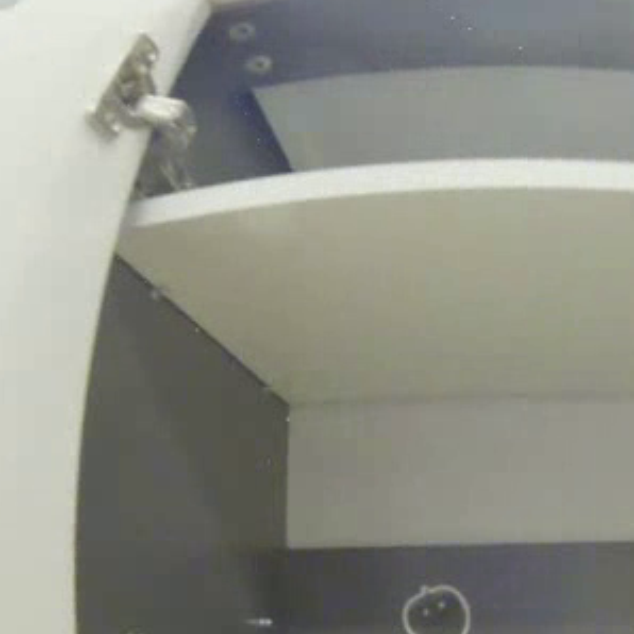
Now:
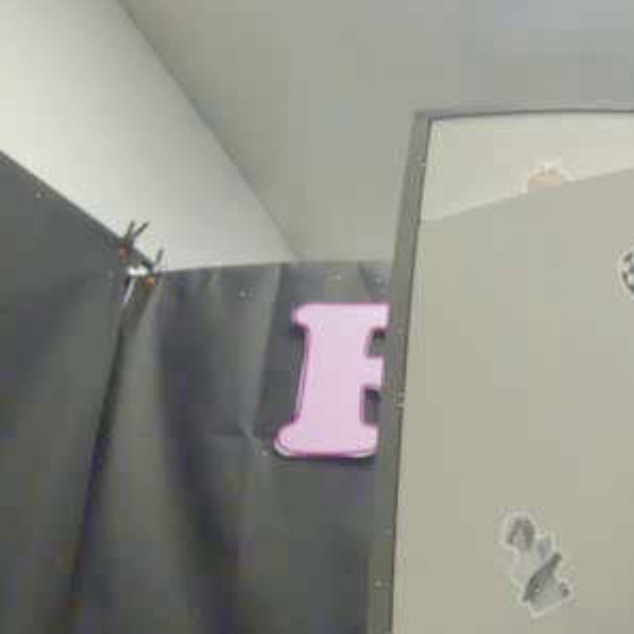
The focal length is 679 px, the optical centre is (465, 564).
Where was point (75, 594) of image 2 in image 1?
out of view
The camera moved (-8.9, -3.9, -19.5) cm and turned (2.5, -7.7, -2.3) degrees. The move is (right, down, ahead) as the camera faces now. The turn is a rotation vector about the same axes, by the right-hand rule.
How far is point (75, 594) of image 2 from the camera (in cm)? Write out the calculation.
Same point in image 1: out of view, so can't triangulate
Depth ≈ 101.6 cm
